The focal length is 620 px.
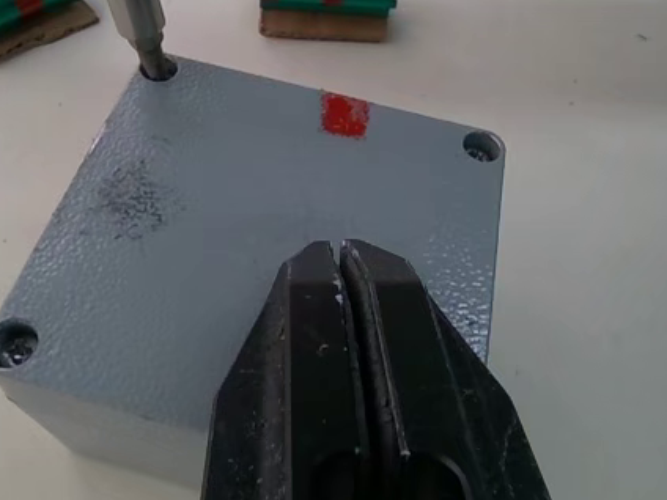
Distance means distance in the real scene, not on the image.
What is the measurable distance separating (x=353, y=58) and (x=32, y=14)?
0.108 metres

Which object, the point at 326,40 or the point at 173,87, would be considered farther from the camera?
the point at 326,40

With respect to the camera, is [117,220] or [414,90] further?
[414,90]

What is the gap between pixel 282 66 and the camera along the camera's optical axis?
20.5 cm

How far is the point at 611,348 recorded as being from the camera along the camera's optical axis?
0.569 feet

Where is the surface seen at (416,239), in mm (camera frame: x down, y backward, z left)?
(-2, -111, -14)

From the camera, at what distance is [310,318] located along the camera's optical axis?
0.243 feet

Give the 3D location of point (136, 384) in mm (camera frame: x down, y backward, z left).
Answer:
(20, -91, 29)

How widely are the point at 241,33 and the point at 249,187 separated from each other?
0.119 metres

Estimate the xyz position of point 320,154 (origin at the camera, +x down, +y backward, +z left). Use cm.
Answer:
(-1.8, -11.6, 0.3)

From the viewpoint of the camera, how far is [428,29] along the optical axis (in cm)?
22.4

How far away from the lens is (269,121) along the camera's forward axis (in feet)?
0.386

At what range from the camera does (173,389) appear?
91mm

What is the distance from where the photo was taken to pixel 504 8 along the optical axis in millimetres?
234

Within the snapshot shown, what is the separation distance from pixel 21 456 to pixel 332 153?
0.318 ft

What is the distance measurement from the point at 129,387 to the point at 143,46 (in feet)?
0.208

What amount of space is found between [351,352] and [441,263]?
0.043 metres

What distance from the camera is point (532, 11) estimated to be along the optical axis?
235mm

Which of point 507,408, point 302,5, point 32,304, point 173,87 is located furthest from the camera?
point 302,5

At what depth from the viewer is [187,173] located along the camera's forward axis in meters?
0.109

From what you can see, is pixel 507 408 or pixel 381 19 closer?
pixel 507 408

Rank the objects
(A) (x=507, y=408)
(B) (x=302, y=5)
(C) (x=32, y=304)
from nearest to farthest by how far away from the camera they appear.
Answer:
1. (A) (x=507, y=408)
2. (C) (x=32, y=304)
3. (B) (x=302, y=5)
